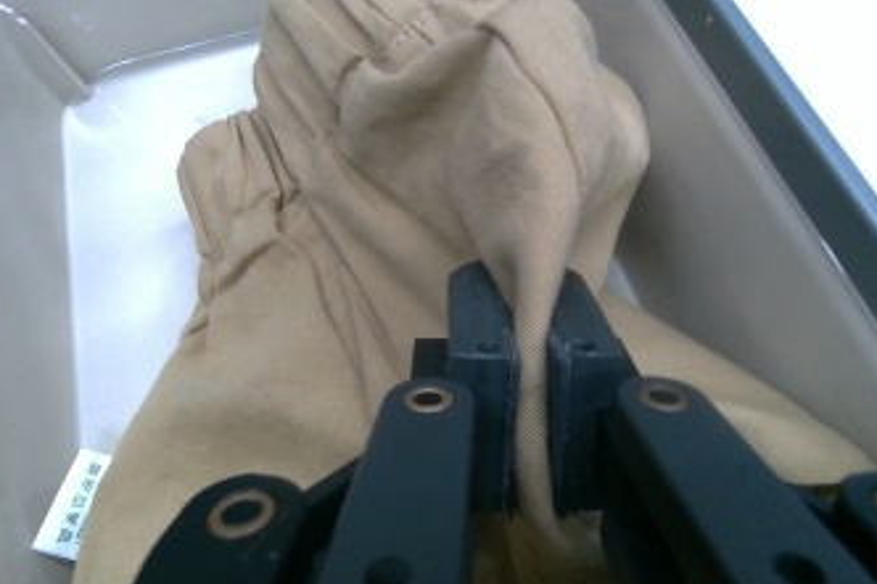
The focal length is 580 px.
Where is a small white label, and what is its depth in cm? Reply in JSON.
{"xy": [59, 540], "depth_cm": 14.5}
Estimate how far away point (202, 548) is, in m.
0.054
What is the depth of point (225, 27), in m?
0.226
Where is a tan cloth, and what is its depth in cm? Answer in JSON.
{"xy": [434, 149], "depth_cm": 11.9}
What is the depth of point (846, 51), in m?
0.229
